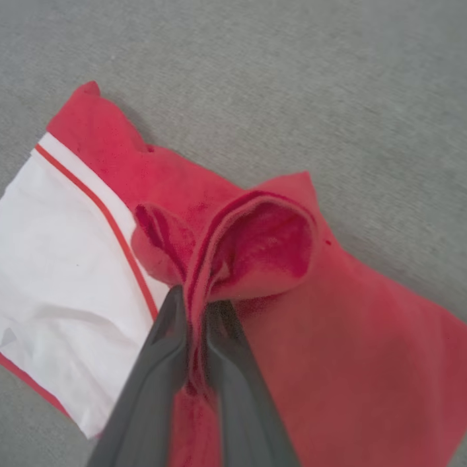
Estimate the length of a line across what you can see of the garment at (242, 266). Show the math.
Real size: about 27.5 cm
Endpoints: (62, 108), (453, 451)
Size in pixels = sqrt((453 - 62)^2 + (451 - 108)^2) = 520 px
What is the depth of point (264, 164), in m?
0.187
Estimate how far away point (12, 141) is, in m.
0.231
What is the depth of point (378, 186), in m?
0.173
